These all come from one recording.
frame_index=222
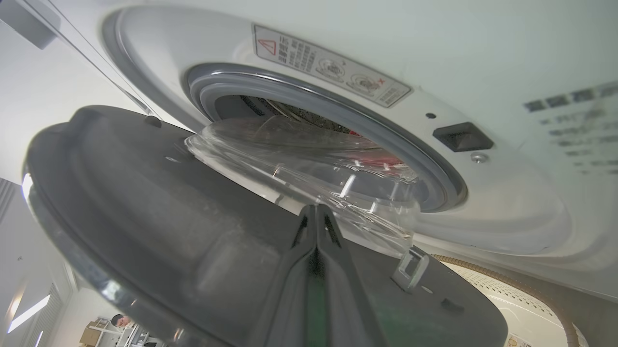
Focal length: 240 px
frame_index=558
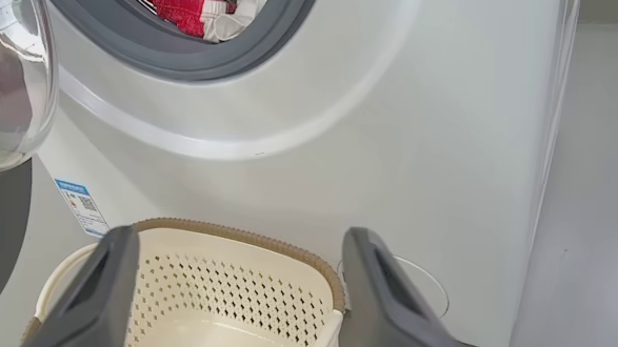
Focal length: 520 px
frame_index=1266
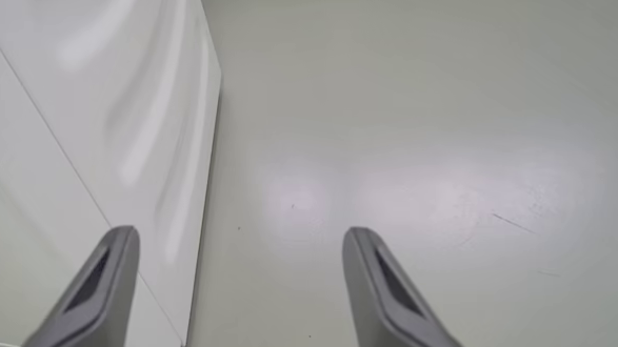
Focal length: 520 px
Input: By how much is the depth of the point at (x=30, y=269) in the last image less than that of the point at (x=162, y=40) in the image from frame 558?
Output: 25.8 cm.
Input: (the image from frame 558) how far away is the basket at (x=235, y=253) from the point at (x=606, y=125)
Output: 59.3 cm.
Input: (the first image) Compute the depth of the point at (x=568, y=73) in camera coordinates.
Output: 7.3 cm.
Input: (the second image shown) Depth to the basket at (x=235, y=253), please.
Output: 55.4 cm.
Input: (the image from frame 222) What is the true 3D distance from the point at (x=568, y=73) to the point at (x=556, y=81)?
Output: 0.4 cm.
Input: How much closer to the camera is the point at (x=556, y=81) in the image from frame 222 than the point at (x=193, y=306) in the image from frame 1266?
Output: 38.8 cm.
